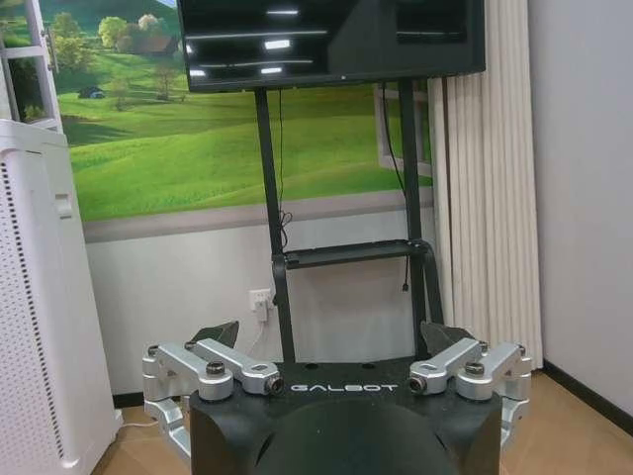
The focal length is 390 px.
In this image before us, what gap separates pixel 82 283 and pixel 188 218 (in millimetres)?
440

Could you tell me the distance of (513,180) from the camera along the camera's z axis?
1.422 metres

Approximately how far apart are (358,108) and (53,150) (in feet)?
3.387

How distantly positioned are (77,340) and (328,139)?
108.7 cm

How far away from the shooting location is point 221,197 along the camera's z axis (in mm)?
1501

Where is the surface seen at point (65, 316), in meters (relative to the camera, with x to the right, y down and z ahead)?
(-0.696, 0.214, 1.091)

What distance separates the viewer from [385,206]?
155.5 centimetres

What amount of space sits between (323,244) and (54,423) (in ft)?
3.361

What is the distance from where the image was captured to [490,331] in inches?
59.09

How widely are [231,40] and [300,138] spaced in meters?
0.431

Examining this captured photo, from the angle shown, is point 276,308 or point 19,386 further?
point 276,308

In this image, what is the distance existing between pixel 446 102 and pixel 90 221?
1.402m

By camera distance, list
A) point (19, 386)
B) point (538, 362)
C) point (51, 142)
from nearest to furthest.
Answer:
point (19, 386), point (51, 142), point (538, 362)

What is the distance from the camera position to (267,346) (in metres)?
1.603

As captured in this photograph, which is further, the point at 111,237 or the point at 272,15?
the point at 111,237

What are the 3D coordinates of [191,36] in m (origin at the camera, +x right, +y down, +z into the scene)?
(-0.362, -0.618, 1.162)

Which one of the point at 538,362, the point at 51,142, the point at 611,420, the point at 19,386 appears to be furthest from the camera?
the point at 538,362

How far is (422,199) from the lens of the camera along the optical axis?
1557mm

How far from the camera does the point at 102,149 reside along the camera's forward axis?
1444 mm

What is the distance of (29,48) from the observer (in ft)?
4.514

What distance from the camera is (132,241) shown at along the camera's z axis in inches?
59.12

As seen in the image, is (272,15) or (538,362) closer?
(272,15)

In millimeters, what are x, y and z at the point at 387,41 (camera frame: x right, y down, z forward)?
(241, -637, 1229)
